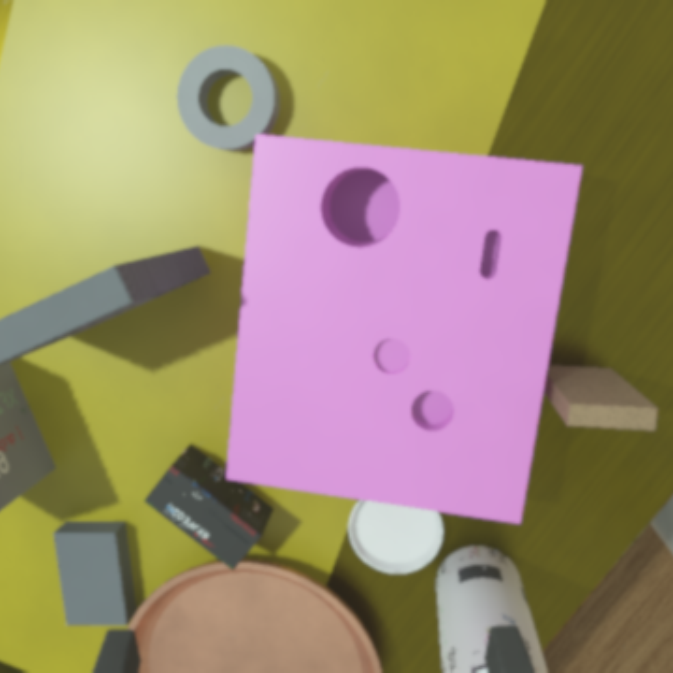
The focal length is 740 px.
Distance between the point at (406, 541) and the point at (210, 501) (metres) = 0.131
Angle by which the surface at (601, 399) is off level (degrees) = 88
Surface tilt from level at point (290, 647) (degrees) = 0
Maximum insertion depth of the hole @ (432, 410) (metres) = 0.013
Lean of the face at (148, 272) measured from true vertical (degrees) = 0
